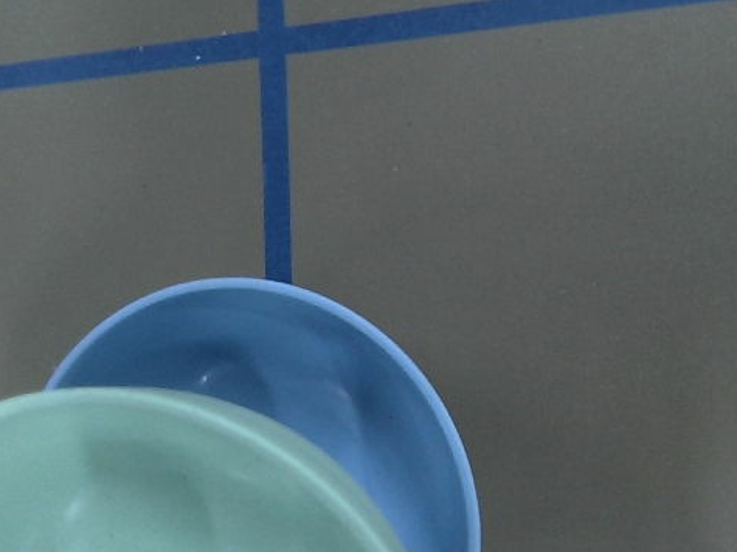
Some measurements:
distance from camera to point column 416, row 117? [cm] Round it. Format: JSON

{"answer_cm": 25}

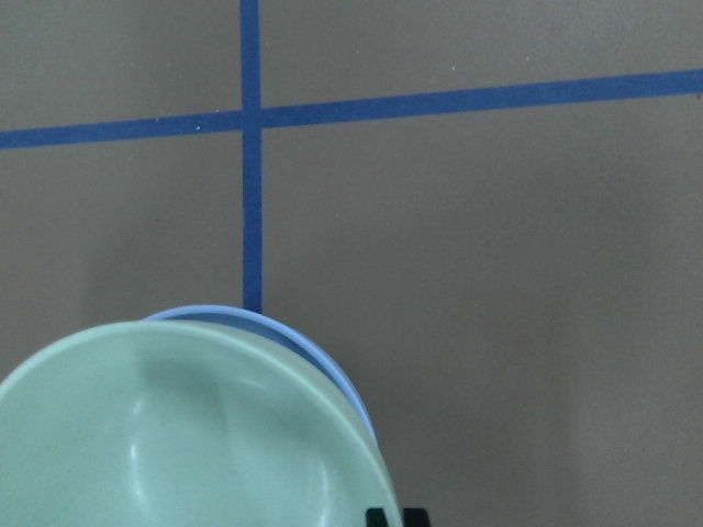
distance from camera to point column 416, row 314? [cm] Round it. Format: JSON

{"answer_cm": 24}

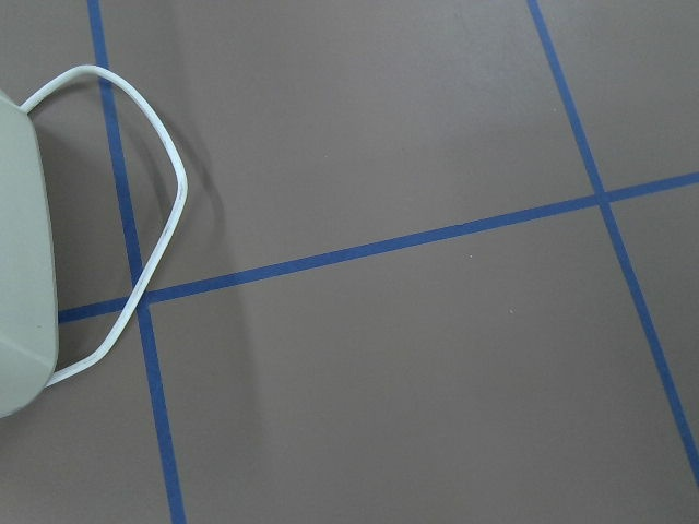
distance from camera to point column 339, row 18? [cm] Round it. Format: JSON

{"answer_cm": 47}

